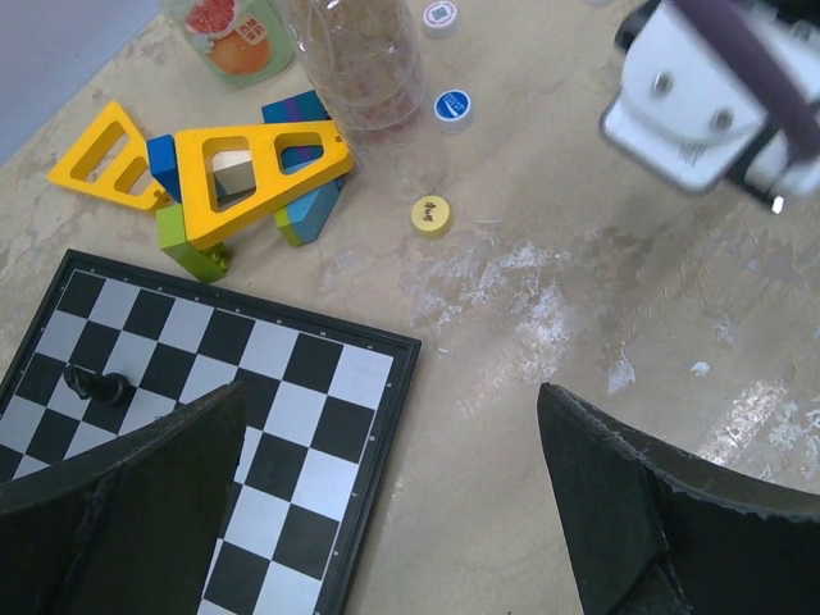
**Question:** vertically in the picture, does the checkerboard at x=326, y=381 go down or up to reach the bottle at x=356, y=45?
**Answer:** Up

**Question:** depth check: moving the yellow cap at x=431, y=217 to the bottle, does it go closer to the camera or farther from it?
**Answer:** Closer

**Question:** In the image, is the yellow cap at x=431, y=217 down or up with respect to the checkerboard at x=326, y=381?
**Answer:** Up

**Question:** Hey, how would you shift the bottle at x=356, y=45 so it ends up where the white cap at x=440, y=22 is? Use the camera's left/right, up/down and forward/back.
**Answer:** 0.047 metres right / 0.114 metres up / 0.177 metres forward

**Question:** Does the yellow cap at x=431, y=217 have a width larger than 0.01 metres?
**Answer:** Yes

